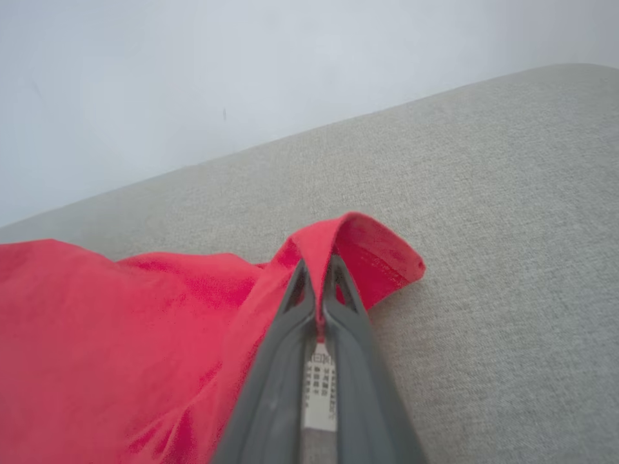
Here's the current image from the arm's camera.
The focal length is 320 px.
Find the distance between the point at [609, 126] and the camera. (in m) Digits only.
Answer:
0.232
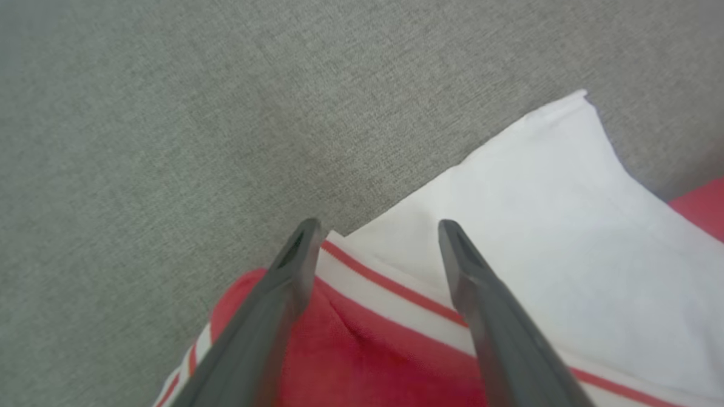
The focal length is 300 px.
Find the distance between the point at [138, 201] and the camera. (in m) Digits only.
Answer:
0.106
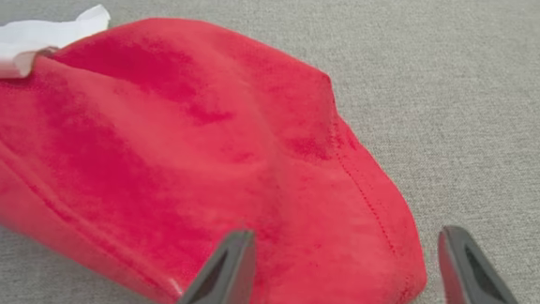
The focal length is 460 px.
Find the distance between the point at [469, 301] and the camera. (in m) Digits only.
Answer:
0.079
